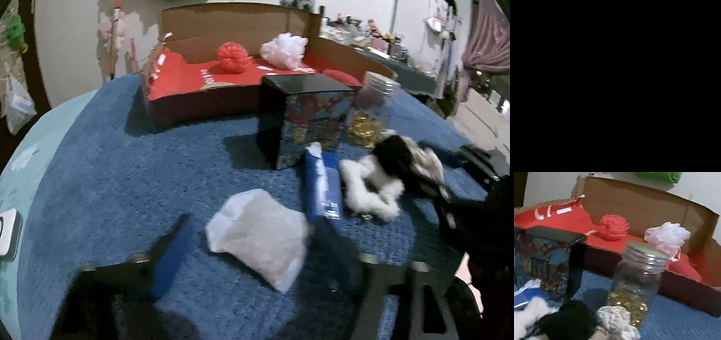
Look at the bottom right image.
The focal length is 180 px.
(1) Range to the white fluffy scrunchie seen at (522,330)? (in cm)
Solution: 11.9
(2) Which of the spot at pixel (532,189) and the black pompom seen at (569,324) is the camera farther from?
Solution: spot at pixel (532,189)
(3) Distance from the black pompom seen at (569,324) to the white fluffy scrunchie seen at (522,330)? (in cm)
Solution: 4.7
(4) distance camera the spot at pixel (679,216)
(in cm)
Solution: 43.3
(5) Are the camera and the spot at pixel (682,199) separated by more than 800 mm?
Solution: No.
